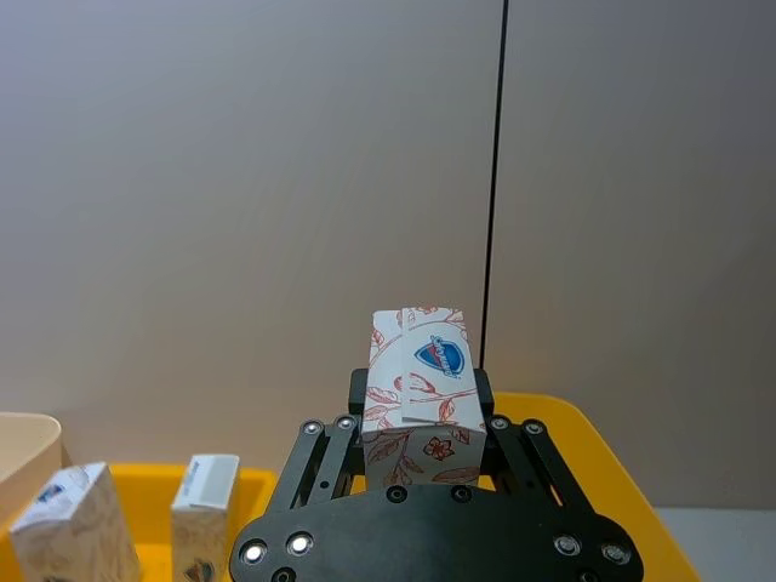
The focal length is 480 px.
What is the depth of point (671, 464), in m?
0.466
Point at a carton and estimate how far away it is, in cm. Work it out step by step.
Position in the image: (421, 391)
Edges: (364, 398), (478, 394)
Size in pixels = sqrt((478 - 364)**2 + (398 - 394)**2) = 114 px
Real size ~ 3.5 cm
Depth = focal length * real size / size in pixels = 480 * 3.5 / 114 = 14.7 cm
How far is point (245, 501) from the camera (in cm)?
37.5
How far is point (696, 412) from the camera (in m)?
0.452
